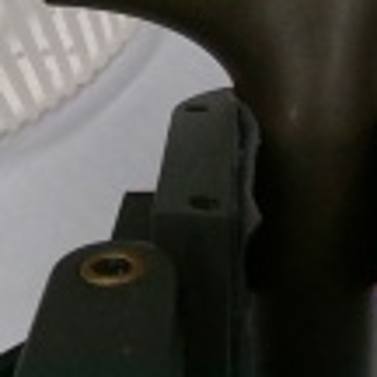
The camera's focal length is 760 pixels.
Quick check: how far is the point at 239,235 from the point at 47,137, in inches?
6 inches
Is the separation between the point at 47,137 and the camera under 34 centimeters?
Yes
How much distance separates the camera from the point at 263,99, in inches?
4 inches
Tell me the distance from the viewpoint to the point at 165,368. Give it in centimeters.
6 centimeters
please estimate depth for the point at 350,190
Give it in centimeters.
10 centimeters
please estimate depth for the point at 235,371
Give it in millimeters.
84 millimeters
